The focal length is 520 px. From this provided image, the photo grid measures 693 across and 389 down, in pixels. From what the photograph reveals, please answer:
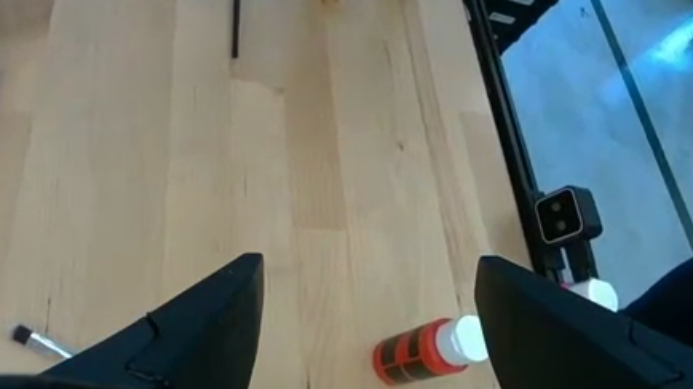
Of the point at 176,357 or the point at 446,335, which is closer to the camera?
the point at 176,357

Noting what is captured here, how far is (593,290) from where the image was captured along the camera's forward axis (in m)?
0.36

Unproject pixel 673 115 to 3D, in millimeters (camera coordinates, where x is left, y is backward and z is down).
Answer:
(-1492, -2422, -363)

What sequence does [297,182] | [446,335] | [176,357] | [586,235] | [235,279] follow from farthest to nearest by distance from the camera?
[586,235] → [297,182] → [446,335] → [235,279] → [176,357]

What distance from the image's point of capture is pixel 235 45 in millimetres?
444

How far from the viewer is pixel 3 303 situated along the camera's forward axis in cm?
29.5

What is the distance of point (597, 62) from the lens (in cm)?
234.9

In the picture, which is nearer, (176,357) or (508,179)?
(176,357)

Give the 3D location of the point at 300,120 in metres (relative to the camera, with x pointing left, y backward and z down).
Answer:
(0.040, -0.443, -0.064)

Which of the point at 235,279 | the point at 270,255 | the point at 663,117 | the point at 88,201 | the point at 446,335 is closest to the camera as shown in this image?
the point at 235,279

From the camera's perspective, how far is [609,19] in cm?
256.1

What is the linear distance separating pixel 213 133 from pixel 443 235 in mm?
214

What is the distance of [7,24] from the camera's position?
36.6cm

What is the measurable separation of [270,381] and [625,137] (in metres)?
2.22

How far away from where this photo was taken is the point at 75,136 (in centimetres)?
35.4

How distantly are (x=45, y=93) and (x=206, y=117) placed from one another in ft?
0.38

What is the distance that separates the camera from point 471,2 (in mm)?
626

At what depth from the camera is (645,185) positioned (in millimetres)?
2096

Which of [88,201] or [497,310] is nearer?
[497,310]

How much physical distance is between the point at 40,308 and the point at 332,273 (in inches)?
7.79

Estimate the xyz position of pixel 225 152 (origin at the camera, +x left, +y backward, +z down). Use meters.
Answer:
(0.095, -0.399, -0.033)

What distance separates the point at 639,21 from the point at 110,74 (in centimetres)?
297.3

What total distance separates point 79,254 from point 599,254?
1.82 m
